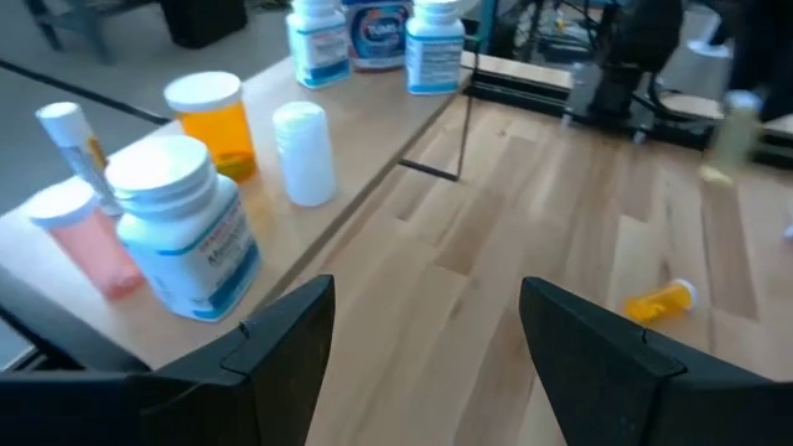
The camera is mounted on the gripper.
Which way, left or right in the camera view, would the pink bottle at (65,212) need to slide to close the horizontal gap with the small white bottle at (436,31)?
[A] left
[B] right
B

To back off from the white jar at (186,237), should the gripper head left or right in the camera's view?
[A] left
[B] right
B

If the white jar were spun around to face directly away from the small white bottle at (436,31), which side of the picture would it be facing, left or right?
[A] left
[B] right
A

